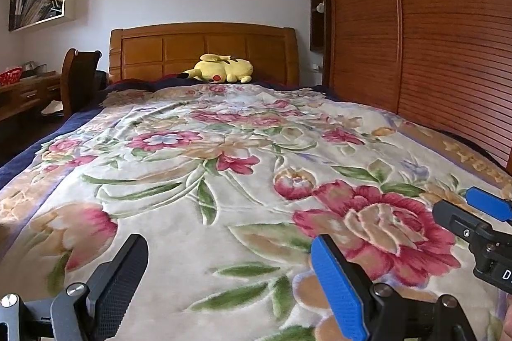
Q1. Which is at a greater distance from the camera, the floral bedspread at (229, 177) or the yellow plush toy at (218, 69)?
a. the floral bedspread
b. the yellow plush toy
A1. b. the yellow plush toy

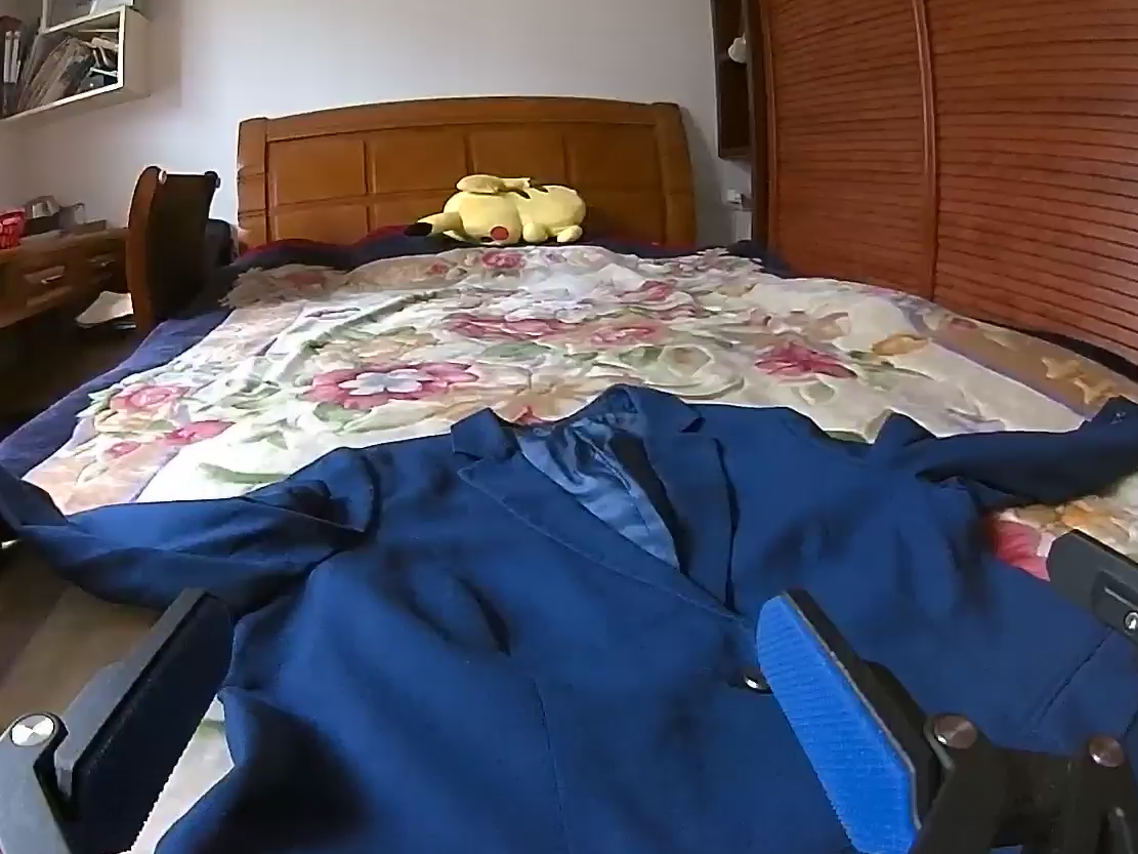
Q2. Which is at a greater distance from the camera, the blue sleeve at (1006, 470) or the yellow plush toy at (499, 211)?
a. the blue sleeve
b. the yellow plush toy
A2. b. the yellow plush toy

